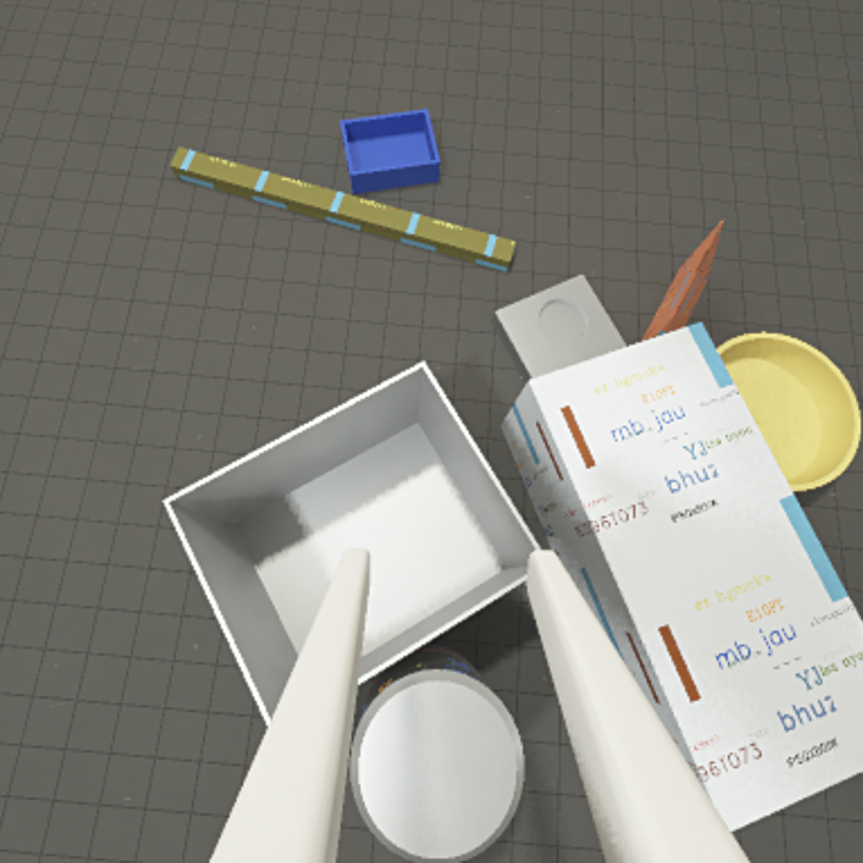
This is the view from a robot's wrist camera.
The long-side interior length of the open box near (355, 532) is 0.139 m.
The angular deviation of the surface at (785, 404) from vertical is 90 degrees.
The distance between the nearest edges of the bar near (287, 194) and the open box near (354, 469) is 0.131 m.
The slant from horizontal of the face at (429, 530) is 0 degrees.
